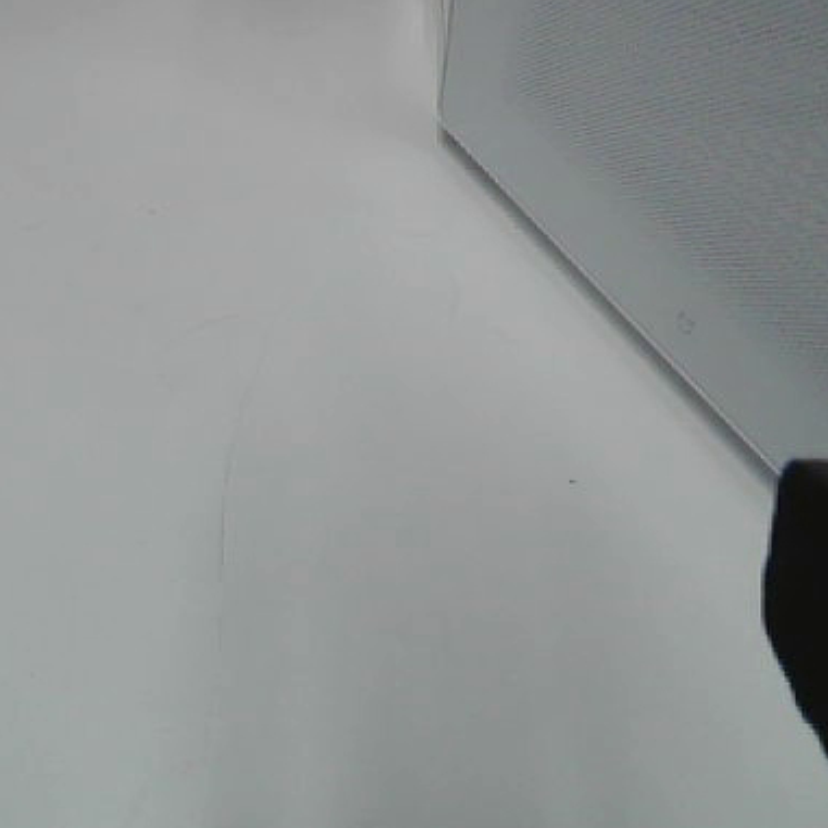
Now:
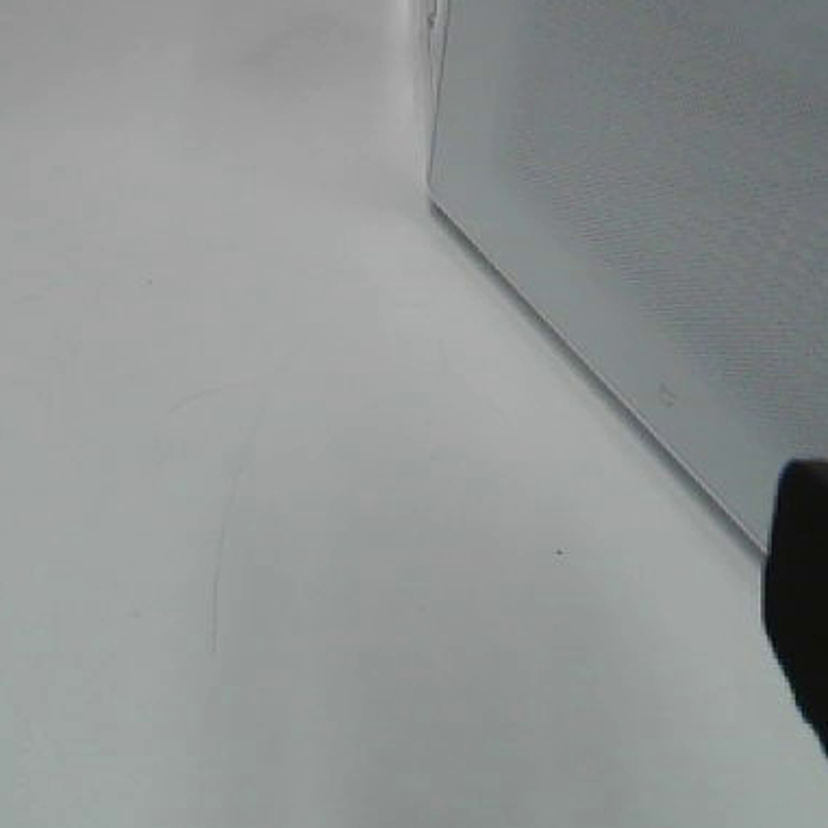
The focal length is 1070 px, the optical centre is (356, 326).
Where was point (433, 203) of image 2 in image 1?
[444, 131]
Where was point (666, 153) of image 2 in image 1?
[685, 83]
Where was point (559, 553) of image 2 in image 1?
[568, 492]
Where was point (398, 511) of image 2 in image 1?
[406, 450]
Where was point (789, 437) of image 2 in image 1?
[812, 368]
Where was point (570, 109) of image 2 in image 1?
[586, 38]
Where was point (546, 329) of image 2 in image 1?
[557, 266]
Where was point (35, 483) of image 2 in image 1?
[40, 421]
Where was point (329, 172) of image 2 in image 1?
[335, 105]
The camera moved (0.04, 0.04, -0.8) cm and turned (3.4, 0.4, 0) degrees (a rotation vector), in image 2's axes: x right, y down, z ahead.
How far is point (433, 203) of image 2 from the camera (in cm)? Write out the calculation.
Match in image 1: (444, 131)
Lens distortion: small
Corrected for the turn = (444, 131) rotated by (-3.4, -0.4, 0) degrees = (436, 196)
Shift in y = 196 - 203 = -7 px, too small to triangulate
Depth ≈ 56.4 cm
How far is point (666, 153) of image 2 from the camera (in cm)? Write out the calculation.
Match in image 1: (685, 83)
Lens distortion: small
Corrected for the turn = (685, 83) rotated by (-3.4, -0.4, 0) degrees = (673, 149)
Shift in x = 673 - 666 = 7 px, too small to triangulate
Depth ≈ 39.4 cm
